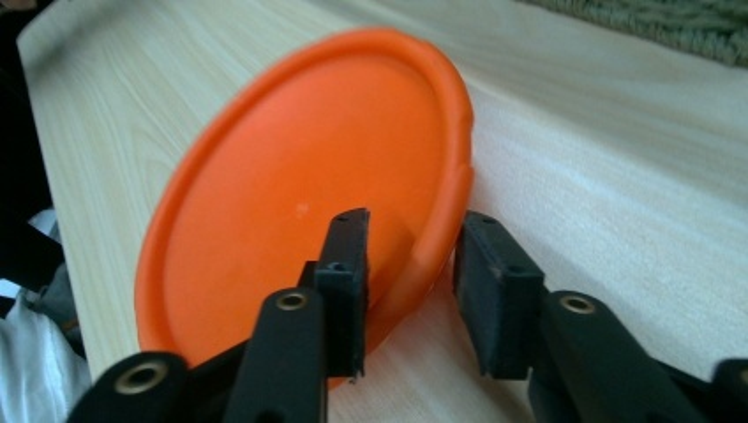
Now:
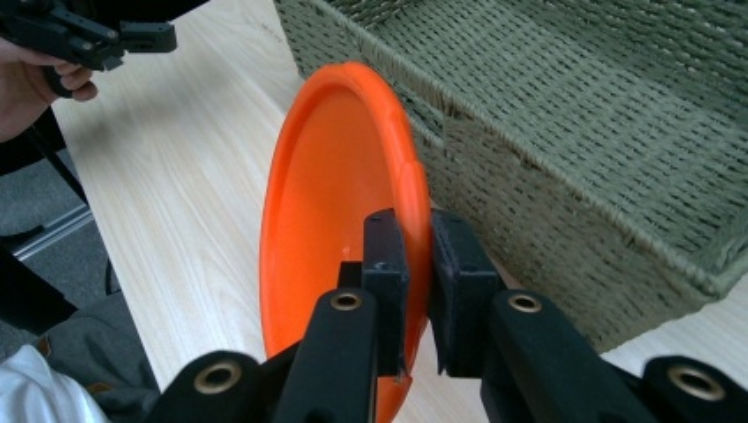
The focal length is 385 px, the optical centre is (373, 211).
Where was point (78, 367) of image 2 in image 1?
[58, 304]
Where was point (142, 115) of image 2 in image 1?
[94, 25]
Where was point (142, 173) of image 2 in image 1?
[87, 75]
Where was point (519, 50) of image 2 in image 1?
out of view
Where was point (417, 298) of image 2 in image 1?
on the gripper
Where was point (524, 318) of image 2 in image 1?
on the gripper
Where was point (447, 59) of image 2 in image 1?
out of view
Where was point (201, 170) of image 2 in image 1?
[143, 49]
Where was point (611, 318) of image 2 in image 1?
out of view
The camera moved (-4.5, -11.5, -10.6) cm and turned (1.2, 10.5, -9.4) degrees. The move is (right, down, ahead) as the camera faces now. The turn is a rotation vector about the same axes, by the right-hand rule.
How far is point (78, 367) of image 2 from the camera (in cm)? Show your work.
Match in image 1: (58, 304)
Lens distortion: small
With the camera's turn undone = (58, 304) rotated by (-1.2, -10.5, 9.4) degrees = (-99, 262)
Disparity in x = -99 - 78 = -177 px
Pixels from centre = -99 - 373 = -472 px
Depth = (focal length · move right - pixels from centre · move ahead) / disparity = (385 · (-4.5) - (-472) · (-10.6)) / (-177) = (-1732.5 - 5003.2) / (-177) = -6735.7 / (-177) = 38.1 cm
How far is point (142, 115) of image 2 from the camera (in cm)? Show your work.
Match in image 1: (94, 25)
Lens distortion: small
With the camera's turn undone = (94, 25) rotated by (-1.2, -10.5, 9.4) degrees = (15, -50)
Disparity in y = -50 - 115 = -165 px
Pixels from centre = -50 - 211 = -261 px
Depth = (focal length · move down - pixels from centre · move ahead) / disparity = (385 · (-11.5) - (-261) · (-10.6)) / (-165) = (-4427.5 - 2766.6) / (-165) = -7194.1 / (-165) = 43.6 cm
